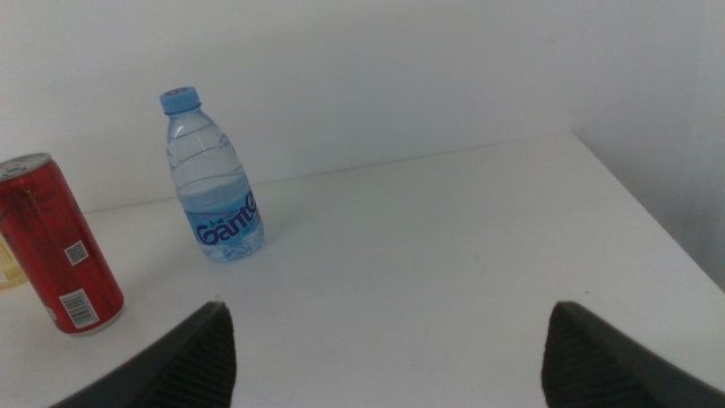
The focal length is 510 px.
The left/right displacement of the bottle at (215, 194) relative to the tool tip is 141 mm left.
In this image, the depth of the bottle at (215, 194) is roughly 471 mm.
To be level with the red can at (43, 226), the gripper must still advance 265 mm.
